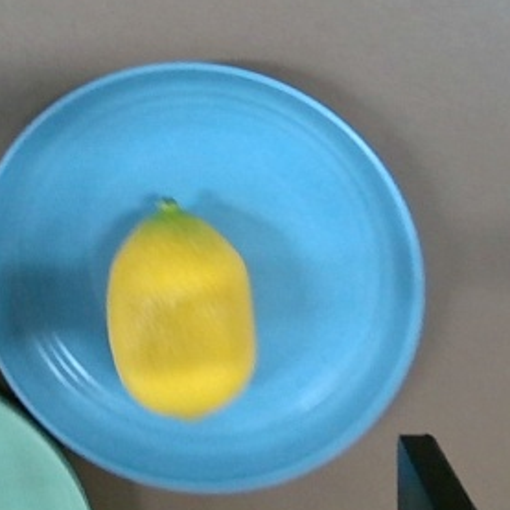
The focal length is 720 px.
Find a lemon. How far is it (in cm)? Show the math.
Location: (181, 315)
Opposite edges: (181, 208), (181, 418)
Size in pixels = 418 - 208 = 210 px
Physical size ≈ 8.8 cm
Distance = focal length * physical size / size in pixels = 720 * 8.8 / 210 = 30.2 cm
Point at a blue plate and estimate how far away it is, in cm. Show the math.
Location: (332, 223)
Opposite edges: (198, 63), (198, 492)
Size in pixels = 492 - 63 = 429 px
Physical size ≈ 19.9 cm
Distance = focal length * physical size / size in pixels = 720 * 19.9 / 429 = 33.4 cm
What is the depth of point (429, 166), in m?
0.311
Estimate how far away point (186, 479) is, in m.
0.337
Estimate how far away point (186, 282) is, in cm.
28.0
